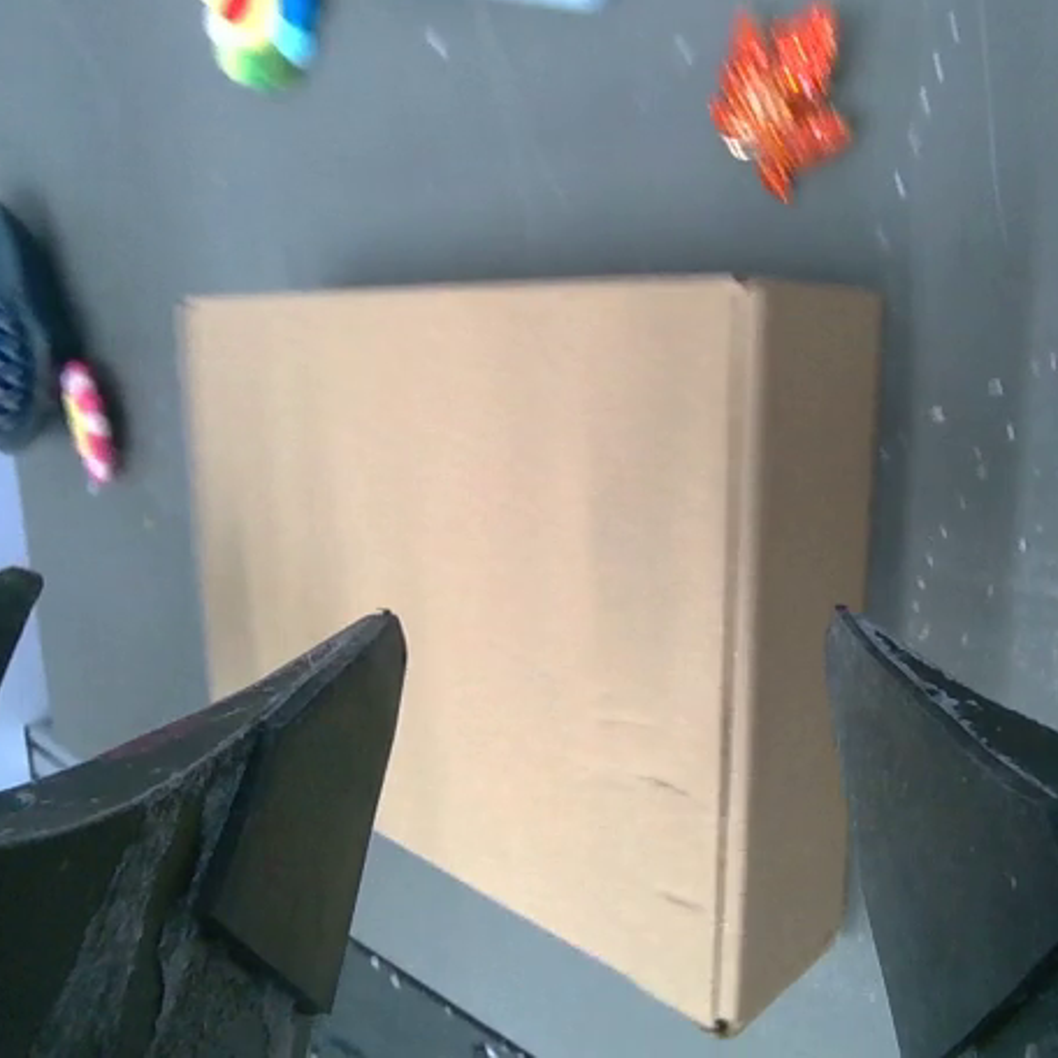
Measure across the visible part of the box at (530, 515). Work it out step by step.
Real size ≈ 17.8 cm
Edge pixels: (530, 284), (530, 919)
Size in the image = 919 - 284 = 635 px
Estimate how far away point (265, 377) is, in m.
0.315
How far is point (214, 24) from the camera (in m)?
0.387
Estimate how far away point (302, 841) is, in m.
0.103
